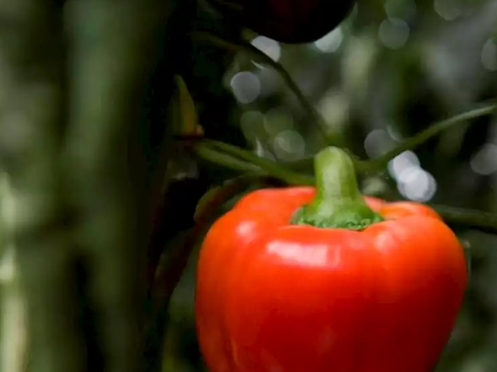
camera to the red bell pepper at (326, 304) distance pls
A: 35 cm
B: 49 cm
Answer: A
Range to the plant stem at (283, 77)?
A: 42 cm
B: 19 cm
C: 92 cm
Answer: A
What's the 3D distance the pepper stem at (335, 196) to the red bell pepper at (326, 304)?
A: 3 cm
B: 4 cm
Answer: B
